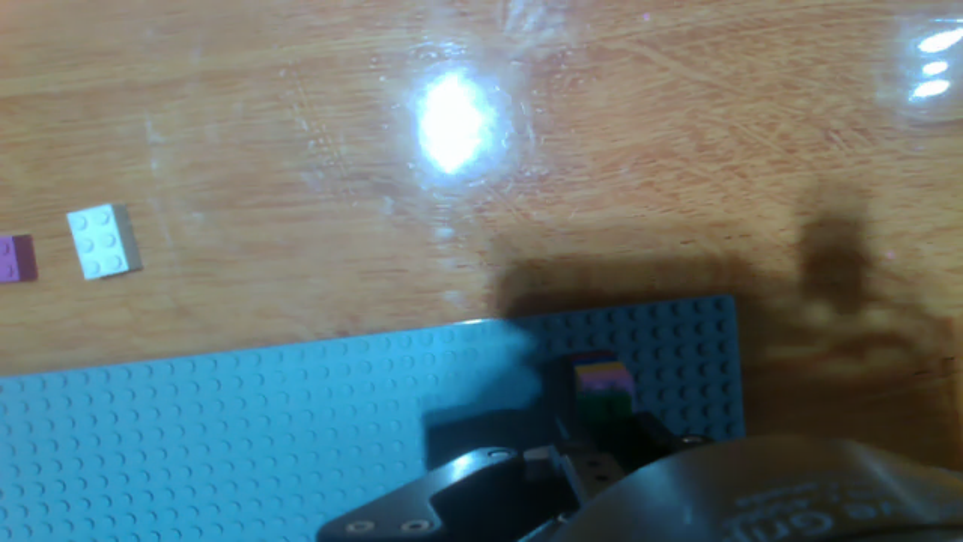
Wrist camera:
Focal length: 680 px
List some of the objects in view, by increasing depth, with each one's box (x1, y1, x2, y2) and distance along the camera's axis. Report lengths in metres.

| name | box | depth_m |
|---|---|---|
| white lego brick | [68, 205, 143, 280] | 0.240 |
| purple lego brick | [0, 235, 38, 283] | 0.242 |
| blue lego baseplate | [0, 297, 745, 542] | 0.255 |

